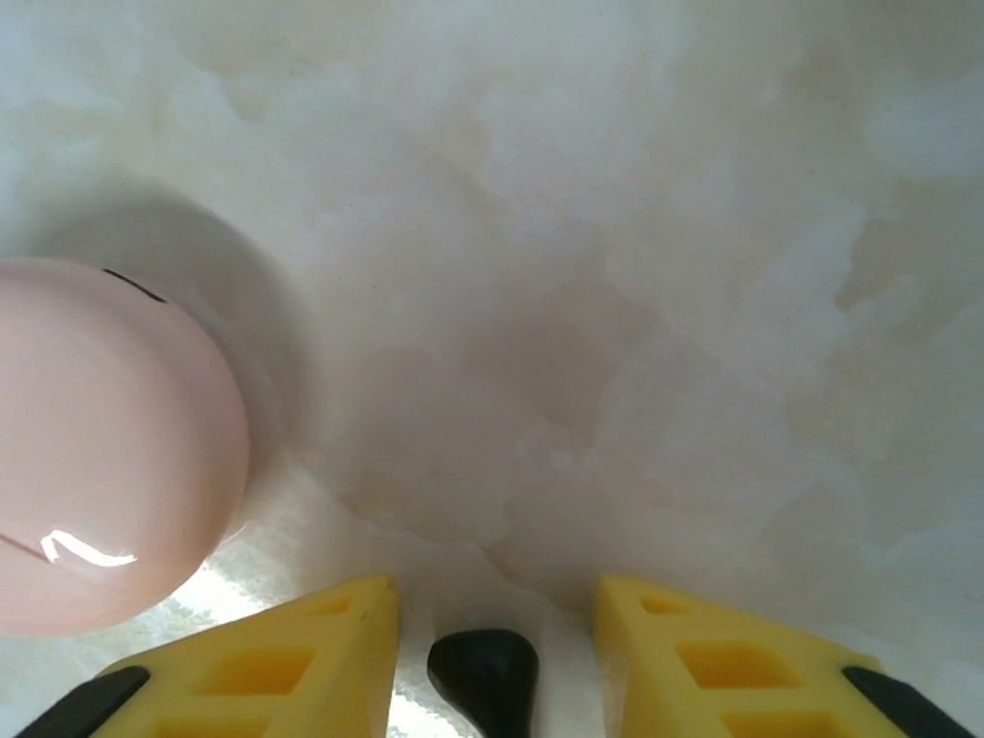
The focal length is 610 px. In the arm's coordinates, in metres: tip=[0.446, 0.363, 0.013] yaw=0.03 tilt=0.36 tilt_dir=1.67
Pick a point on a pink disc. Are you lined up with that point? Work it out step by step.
Pink disc: pixel (93, 446)
Going straight down, the gripper lands at: (496, 603)
Offset right in the picture ≈ -0.048 m
Offset up in the picture ≈ 0.028 m
Picture right, in the arm's axes = (cos(yaw), sin(yaw)) = (cos(0.03), sin(0.03)) = (1.000, 0.030)
Picture up, in the arm's axes = (-sin(yaw), cos(yaw)) = (-0.030, 1.000)
Move = offset right * picture right + offset up * picture up = -0.048 * (1.000, 0.030) + 0.028 * (-0.030, 1.000) = (-0.049, 0.027) m
Target = tip + move = (0.446, 0.363) + (-0.049, 0.027) = (0.397, 0.390) m
Distance to move = sqrt((-0.049)^2 + 0.027^2) = 0.056 m
Lined up (within 0.02 m)? 0.056 >= 0.02, so no
